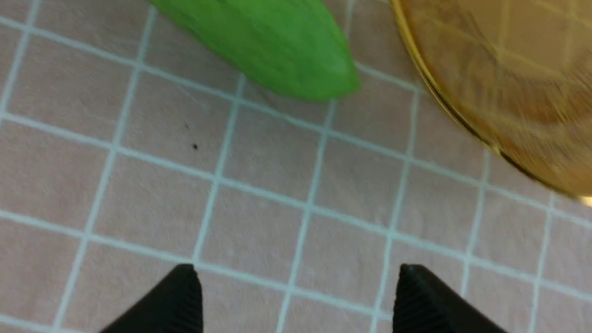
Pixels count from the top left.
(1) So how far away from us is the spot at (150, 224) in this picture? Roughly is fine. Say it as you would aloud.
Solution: two hundred twenty-one millimetres
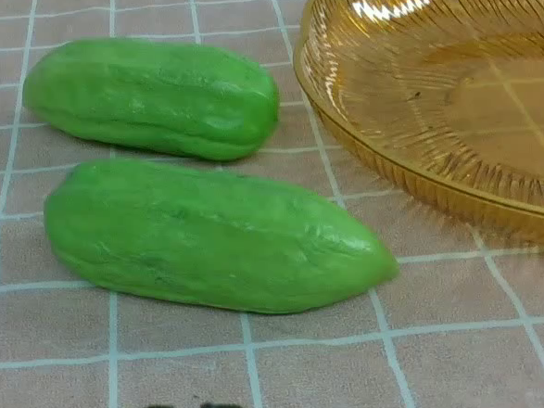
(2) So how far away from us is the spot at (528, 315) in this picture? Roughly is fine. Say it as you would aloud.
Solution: three hundred five millimetres
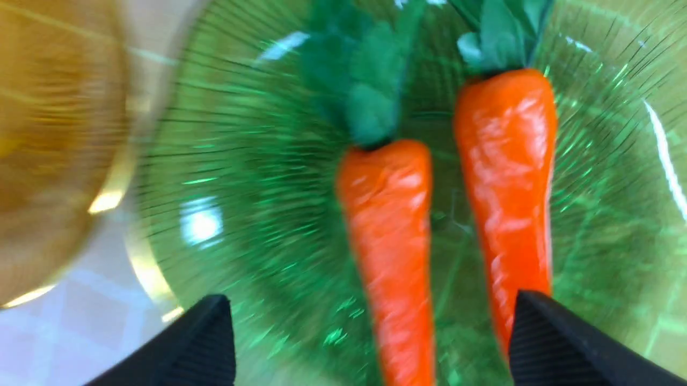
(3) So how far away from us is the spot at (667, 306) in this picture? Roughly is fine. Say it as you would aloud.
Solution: two hundred ten millimetres
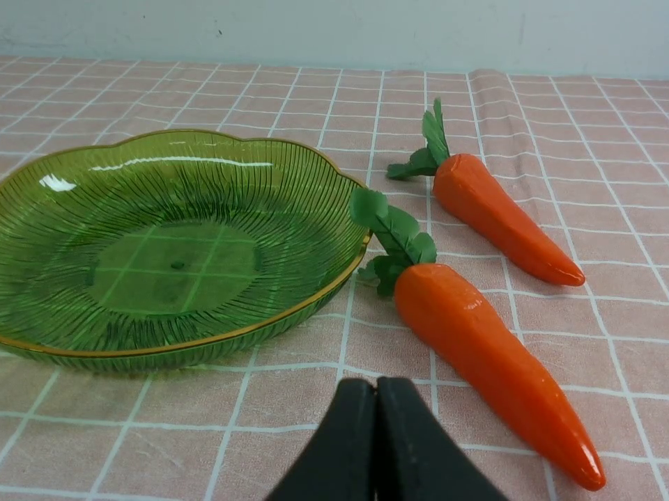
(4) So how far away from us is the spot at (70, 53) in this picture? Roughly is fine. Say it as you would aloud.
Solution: seven hundred sixty-five millimetres
